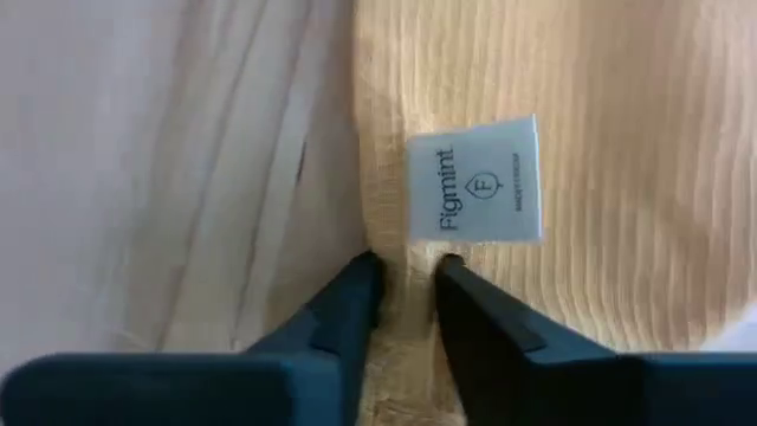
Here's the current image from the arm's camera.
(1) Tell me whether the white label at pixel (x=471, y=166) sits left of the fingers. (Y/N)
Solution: N
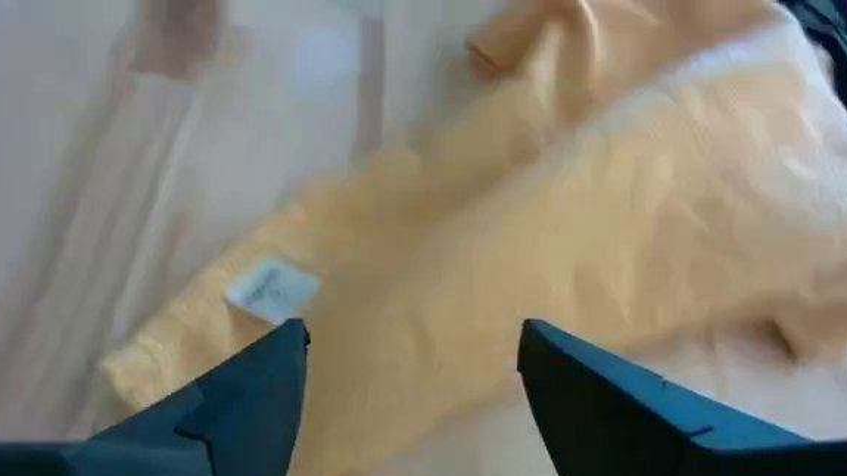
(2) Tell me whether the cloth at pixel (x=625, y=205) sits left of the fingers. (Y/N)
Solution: N
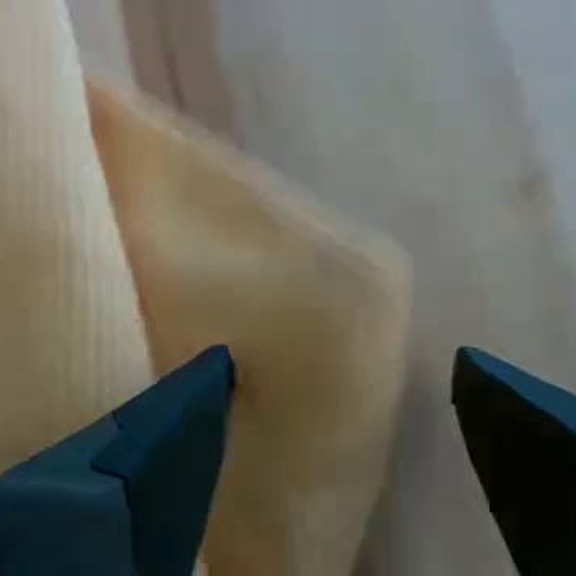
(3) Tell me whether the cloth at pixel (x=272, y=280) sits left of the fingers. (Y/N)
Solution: Y
